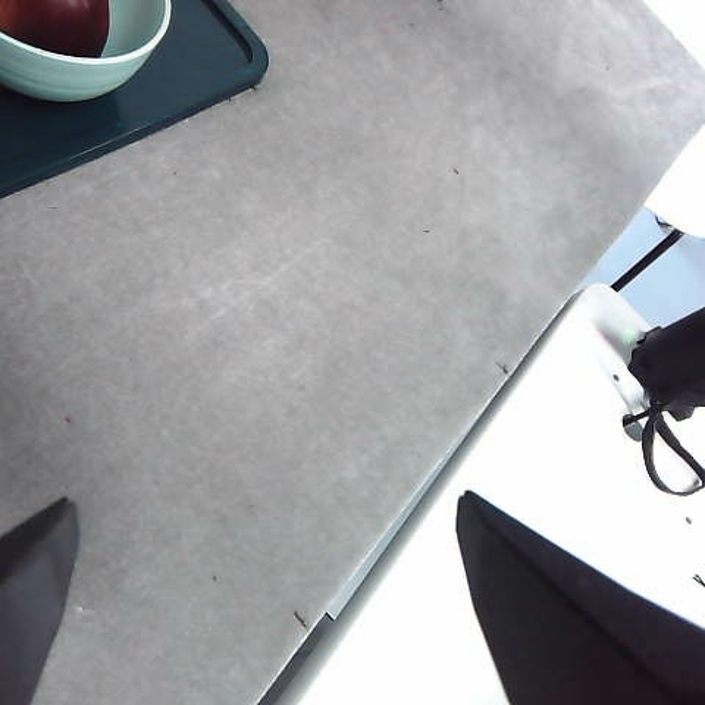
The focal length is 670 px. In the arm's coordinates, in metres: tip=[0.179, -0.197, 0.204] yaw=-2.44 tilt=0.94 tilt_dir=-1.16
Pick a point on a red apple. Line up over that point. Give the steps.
Red apple: pixel (71, 28)
Spot straight below the gripper: (102, 641)
Gap right in the picture ≈ -0.061 m
Gap up in the picture ≈ 0.274 m
Picture right, in the arm's axes = (cos(yaw), sin(yaw)) = (cos(-2.44), sin(-2.44)) = (-0.764, -0.645)
Picture up, in the arm's axes = (-sin(yaw), cos(yaw)) = (0.645, -0.764)
Move = gap right * picture right + gap up * picture up = -0.061 * (-0.764, -0.645) + 0.274 * (0.645, -0.764) = (0.223, -0.170) m
Target = tip + move = (0.179, -0.197) + (0.223, -0.170) = (0.402, -0.367) m
Length of the move = sqrt(0.223^2 + (-0.170)^2) = 0.280 m
Lined up before the move (within 0.02 m)? 0.280 >= 0.02, so no
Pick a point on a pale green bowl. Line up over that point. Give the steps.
Pale green bowl: pixel (28, 69)
Spot straight below the gripper: (102, 641)
Gap right in the picture ≈ -0.076 m
Gap up in the picture ≈ 0.241 m
Picture right, in the arm's axes = (cos(yaw), sin(yaw)) = (cos(-2.44), sin(-2.44)) = (-0.764, -0.645)
Picture up, in the arm's axes = (-sin(yaw), cos(yaw)) = (0.645, -0.764)
Move = gap right * picture right + gap up * picture up = -0.076 * (-0.764, -0.645) + 0.241 * (0.645, -0.764) = (0.214, -0.135) m
Target = tip + move = (0.179, -0.197) + (0.214, -0.135) = (0.393, -0.332) m
Length of the move = sqrt(0.214^2 + (-0.135)^2) = 0.253 m
Lined up before the move (within 0.02 m)? 0.253 >= 0.02, so no
